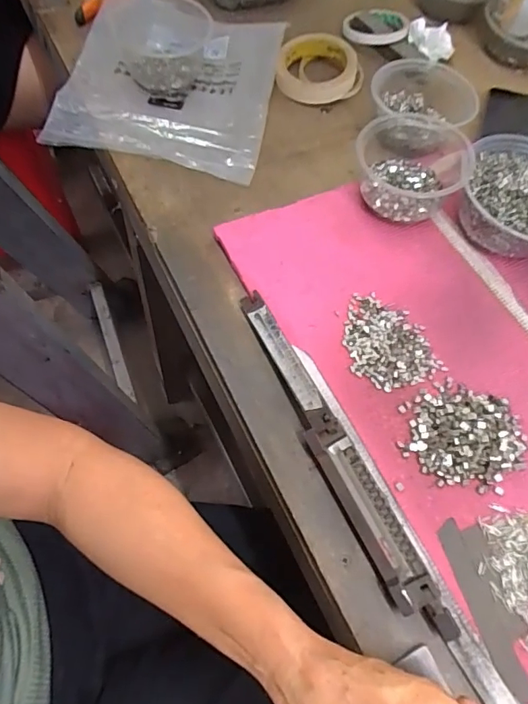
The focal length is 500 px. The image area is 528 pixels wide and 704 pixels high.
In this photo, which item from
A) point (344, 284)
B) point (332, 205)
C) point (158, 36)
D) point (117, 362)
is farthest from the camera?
point (117, 362)

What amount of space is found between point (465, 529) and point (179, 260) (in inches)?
13.68

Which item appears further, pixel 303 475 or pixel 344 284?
pixel 344 284

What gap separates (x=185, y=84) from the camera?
59.5 centimetres

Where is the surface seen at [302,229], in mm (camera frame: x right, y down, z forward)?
(39, -124, 508)

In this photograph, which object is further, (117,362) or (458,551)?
(117,362)

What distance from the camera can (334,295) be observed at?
1.557 feet

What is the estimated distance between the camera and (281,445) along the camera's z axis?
1.388 feet

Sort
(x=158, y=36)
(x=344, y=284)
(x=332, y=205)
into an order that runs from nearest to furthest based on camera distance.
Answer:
(x=344, y=284) → (x=332, y=205) → (x=158, y=36)

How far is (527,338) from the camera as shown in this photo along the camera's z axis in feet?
1.57

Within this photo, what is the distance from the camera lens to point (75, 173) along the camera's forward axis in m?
1.29

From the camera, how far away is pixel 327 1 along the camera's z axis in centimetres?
72.2

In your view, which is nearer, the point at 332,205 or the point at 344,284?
the point at 344,284

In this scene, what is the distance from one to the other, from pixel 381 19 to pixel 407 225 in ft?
1.22

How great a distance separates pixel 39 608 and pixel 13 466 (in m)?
0.17

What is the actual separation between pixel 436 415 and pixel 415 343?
0.07 m

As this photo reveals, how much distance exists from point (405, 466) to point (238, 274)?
232mm

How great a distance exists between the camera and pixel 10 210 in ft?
2.67

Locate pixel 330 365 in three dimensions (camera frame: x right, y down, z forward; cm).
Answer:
(5.9, 1.2, 44.9)

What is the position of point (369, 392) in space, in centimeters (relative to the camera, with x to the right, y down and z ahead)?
(9.2, 3.6, 43.9)

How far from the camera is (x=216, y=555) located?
0.32 meters

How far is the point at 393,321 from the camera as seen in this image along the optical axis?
1.536 ft

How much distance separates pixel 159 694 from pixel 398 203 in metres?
0.51
